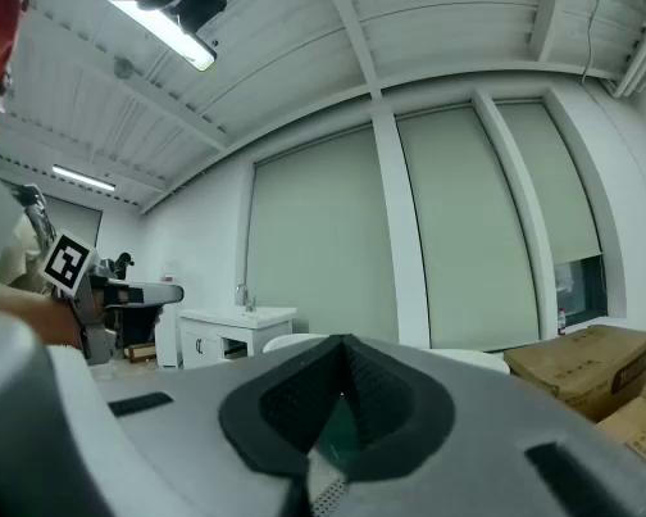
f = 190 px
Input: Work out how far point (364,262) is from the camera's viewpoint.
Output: Looking through the camera, point (364,262) is about 1.541 metres away.
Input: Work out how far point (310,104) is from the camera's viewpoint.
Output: Looking through the camera, point (310,104) is about 1.619 metres away.
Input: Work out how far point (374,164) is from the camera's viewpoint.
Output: Looking through the camera, point (374,164) is about 1.593 metres away.
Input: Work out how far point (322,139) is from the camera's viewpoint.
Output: Looking through the camera, point (322,139) is about 1.895 metres away.
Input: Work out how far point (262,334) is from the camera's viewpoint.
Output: Looking through the camera, point (262,334) is about 1.266 metres away.
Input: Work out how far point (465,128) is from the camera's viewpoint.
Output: Looking through the camera, point (465,128) is about 1.223 metres away.
